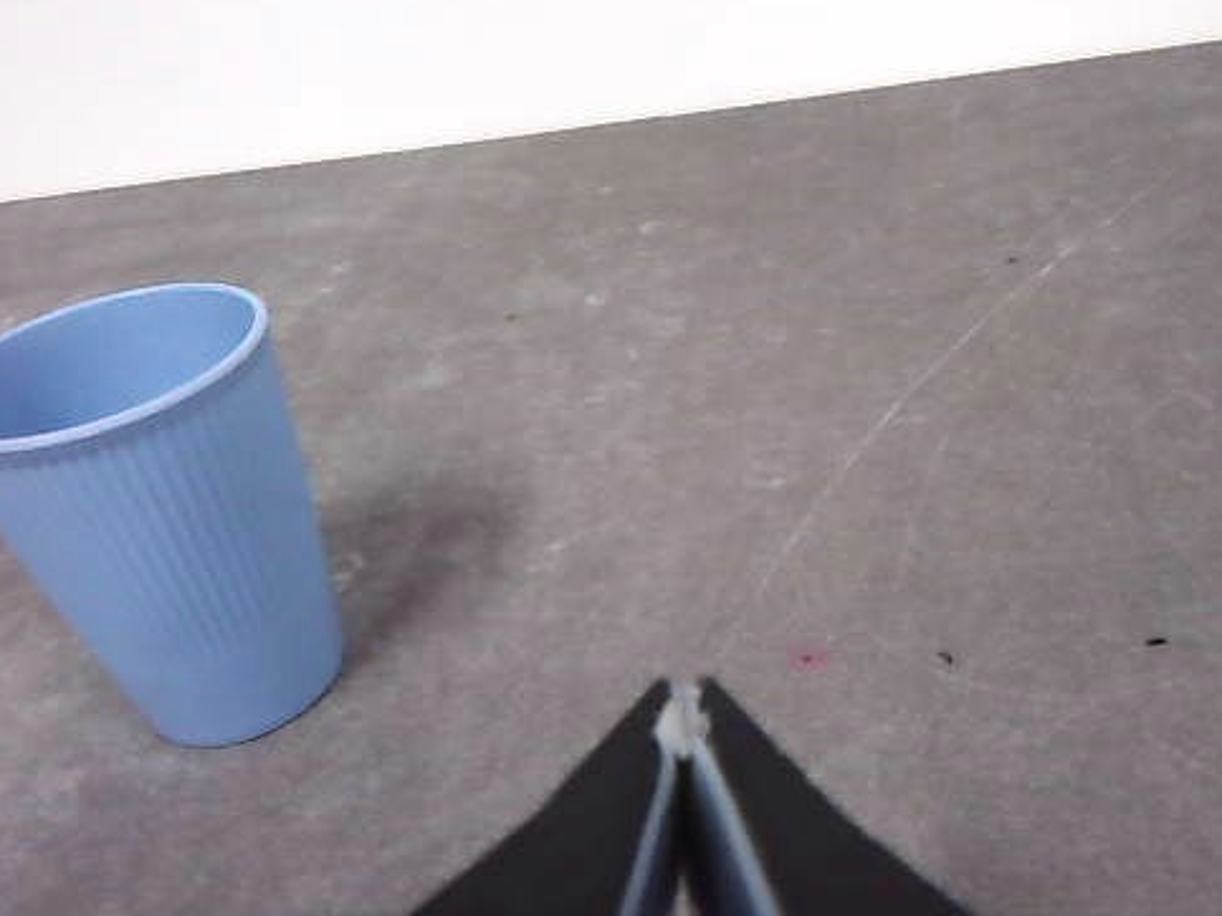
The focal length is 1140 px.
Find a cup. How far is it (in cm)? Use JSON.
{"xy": [117, 433], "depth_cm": 24.9}
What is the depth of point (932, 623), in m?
0.308
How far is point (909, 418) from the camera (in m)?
0.394
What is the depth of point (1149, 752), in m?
0.262
